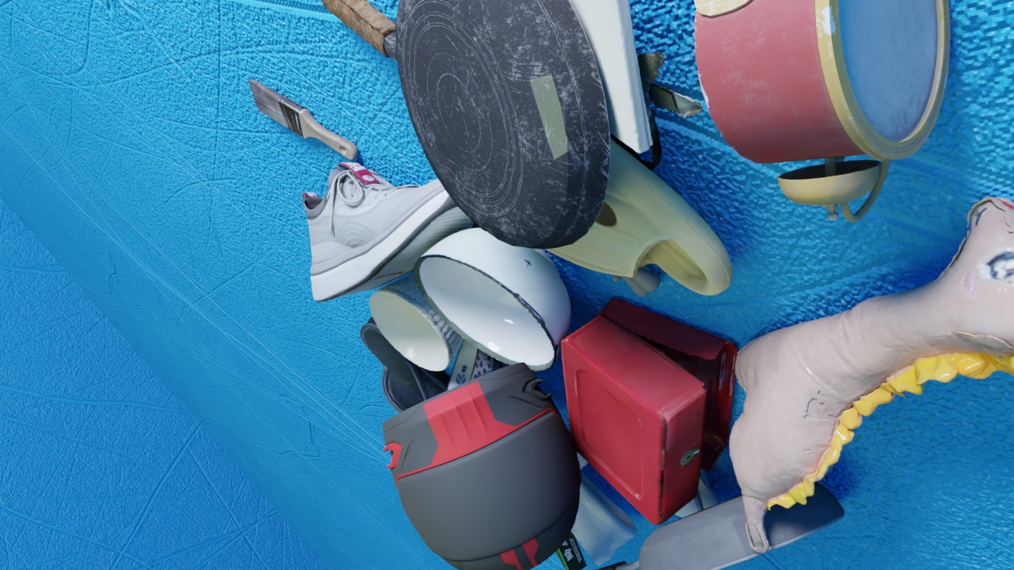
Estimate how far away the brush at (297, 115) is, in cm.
76.5
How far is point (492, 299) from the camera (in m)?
0.629
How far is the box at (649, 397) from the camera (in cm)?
63.4
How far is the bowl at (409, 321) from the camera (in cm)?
81.6
